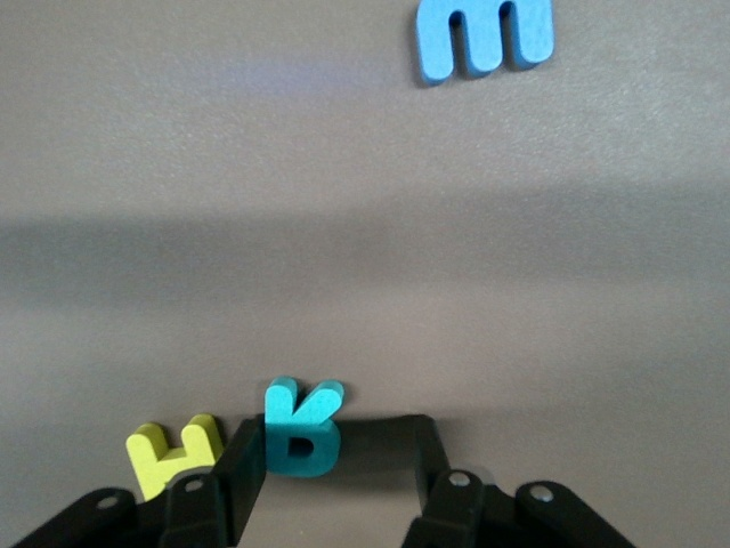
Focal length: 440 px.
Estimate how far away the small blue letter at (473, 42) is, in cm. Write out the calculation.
True size ≈ 3.8 cm
Edge pixels: (418, 42), (553, 42)
Size in the image = 553 − 418 = 135 px
Depth = focal length × true size ÷ size in the image = 440 × 3.8 ÷ 135 = 12.4 cm
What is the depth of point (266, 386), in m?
0.154
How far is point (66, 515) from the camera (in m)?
0.100
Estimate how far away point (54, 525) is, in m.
0.097
